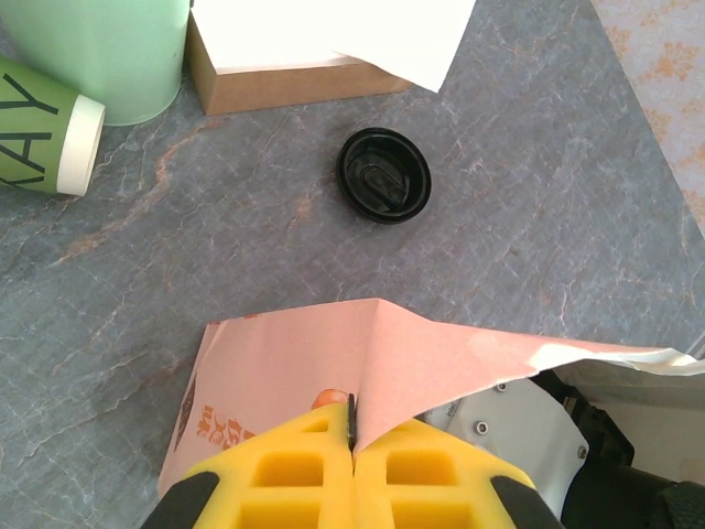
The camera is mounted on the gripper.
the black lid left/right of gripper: Right
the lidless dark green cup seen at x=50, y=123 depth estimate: 0.240 m
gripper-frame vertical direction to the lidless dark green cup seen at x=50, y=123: Up
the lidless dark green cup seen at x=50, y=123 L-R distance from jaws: 0.170 m to the left
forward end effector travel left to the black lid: 0.334 m
